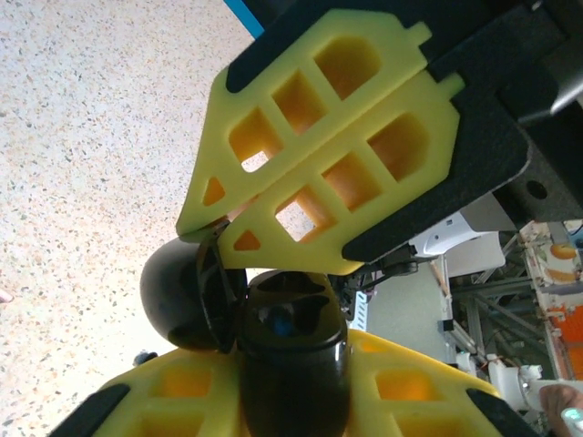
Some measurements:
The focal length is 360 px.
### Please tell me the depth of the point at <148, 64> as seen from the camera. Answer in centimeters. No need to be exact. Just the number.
40

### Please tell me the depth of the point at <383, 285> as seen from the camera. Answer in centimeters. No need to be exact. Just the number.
71

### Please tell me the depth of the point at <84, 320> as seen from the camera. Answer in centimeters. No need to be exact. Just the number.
27

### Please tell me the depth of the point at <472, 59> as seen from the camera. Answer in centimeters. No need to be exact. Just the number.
6

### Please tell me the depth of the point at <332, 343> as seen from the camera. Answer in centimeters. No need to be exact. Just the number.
6

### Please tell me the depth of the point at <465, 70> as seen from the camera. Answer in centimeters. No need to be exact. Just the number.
6

